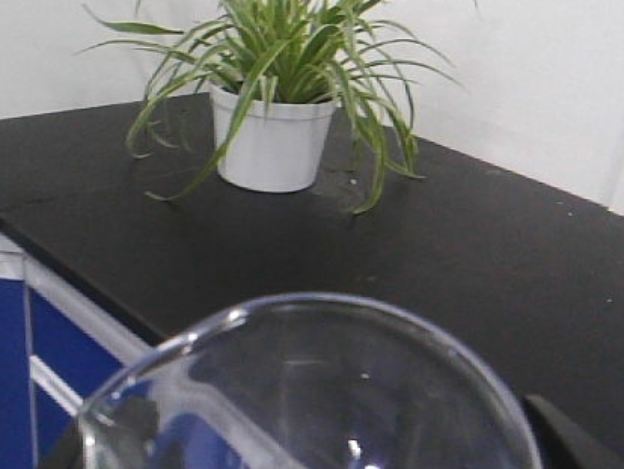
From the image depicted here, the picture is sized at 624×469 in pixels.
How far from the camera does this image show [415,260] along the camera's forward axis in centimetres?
90.7

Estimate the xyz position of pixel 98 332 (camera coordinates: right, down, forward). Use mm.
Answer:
(-227, 105, 799)

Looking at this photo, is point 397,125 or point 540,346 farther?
point 397,125

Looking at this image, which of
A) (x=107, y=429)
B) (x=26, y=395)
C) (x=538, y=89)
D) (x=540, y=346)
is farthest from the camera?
(x=538, y=89)

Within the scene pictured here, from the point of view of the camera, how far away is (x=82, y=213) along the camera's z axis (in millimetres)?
912

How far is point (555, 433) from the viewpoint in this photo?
4.10 inches

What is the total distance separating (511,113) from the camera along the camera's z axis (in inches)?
48.79

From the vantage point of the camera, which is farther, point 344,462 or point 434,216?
point 434,216

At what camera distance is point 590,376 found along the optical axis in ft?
2.381

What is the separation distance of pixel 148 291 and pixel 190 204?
0.753 feet

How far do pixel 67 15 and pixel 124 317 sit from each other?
0.620 meters

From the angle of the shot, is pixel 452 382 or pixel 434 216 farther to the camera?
pixel 434 216

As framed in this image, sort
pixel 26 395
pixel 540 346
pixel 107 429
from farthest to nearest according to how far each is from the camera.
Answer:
pixel 26 395, pixel 540 346, pixel 107 429

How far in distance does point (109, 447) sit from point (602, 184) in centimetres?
116.9

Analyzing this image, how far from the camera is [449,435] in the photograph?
110 mm

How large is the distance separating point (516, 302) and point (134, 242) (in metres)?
0.439

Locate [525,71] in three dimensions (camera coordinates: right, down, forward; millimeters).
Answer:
(339, -259, 1206)

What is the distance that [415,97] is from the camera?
136.2 centimetres

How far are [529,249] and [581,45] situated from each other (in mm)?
358

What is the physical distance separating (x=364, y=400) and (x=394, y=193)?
0.993 metres

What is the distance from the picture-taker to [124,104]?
4.240ft

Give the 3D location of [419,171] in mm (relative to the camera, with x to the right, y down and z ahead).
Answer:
(173, -102, 1203)

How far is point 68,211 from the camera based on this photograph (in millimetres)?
907
